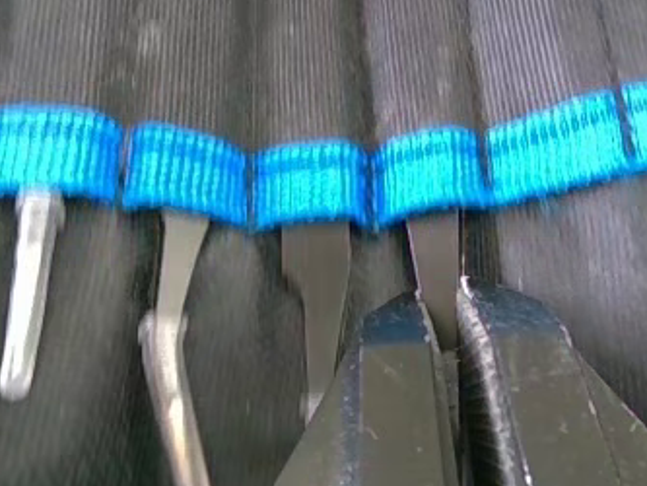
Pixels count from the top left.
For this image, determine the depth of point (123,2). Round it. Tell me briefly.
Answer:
About 12 cm.
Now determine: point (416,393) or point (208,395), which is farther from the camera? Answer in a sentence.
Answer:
Point (208,395) lies farther out.
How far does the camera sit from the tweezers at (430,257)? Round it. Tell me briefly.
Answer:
About 10 cm.
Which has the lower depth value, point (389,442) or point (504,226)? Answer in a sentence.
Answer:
That would be point (389,442).
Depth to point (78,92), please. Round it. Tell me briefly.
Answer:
Somewhere near 11 cm.
